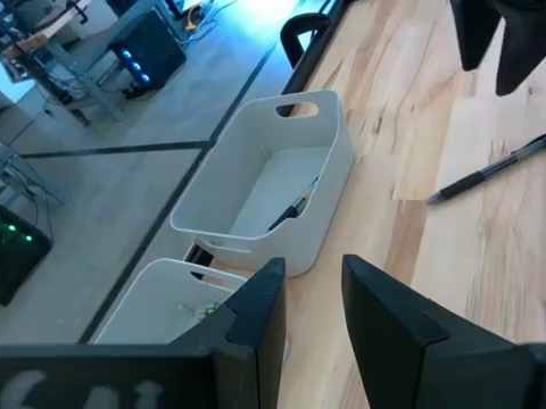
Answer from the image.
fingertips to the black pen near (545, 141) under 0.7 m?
yes
